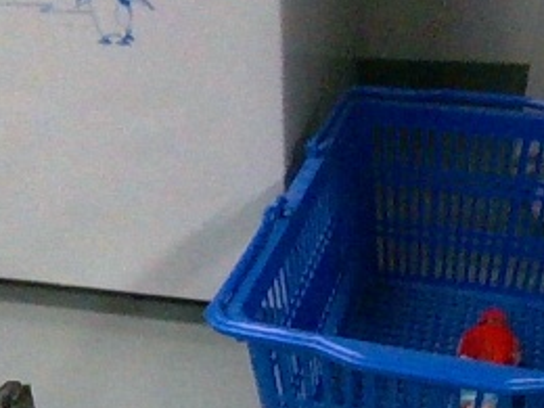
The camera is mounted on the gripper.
Pixel (536,157) lies at roughly 915 mm from the camera.
Measured from the camera, the blue plastic basket at (258,321) is 685 mm away.
Of pixel (139,34) and pixel (358,176), the lower depth value goes to pixel (139,34).
The camera sees pixel (402,404) at a depth of 645 mm.
The real-world distance between the blue plastic basket at (258,321) and pixel (536,157) is approximately 409 mm.
The straight-line distance between pixel (358,176) and pixel (139,34) is 297 mm.
The distance between the camera and pixel (373,141) comes out to 951 mm.
